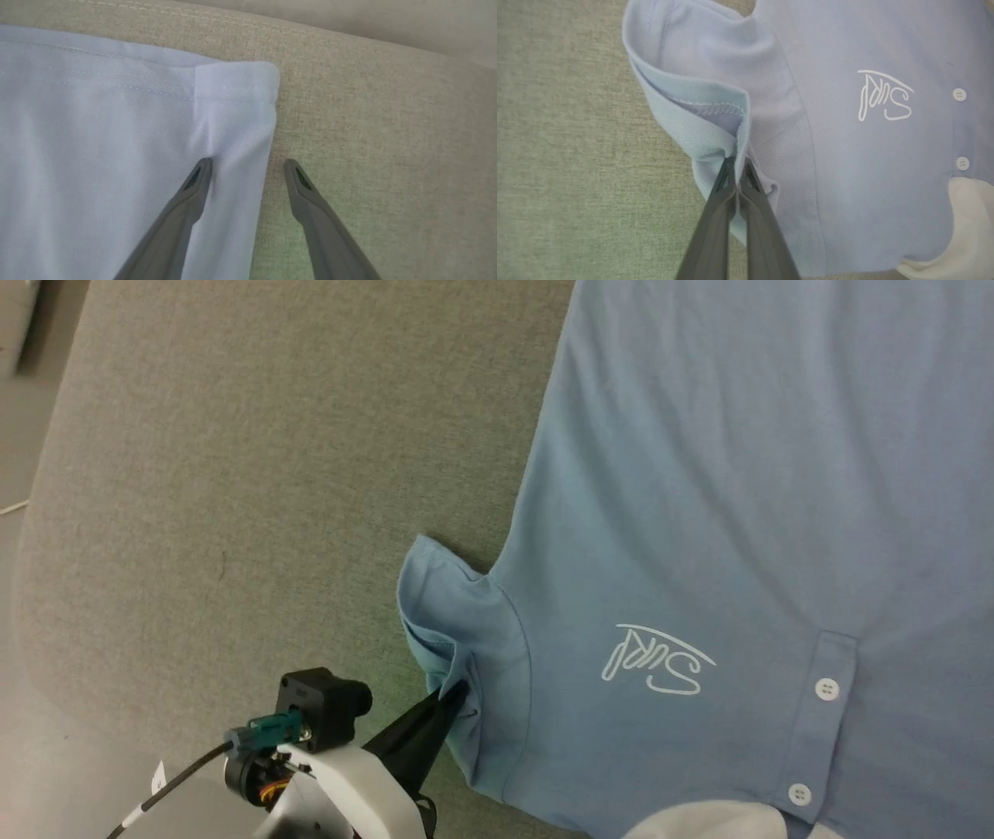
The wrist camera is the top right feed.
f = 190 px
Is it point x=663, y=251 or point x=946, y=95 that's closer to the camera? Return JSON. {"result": "point x=663, y=251"}
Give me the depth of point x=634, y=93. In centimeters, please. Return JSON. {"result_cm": 9.4}
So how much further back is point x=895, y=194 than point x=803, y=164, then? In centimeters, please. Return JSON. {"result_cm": 2.1}
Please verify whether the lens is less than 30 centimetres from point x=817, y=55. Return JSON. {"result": true}
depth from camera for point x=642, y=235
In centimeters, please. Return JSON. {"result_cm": 9.5}
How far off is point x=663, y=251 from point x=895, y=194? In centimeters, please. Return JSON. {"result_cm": 16.3}
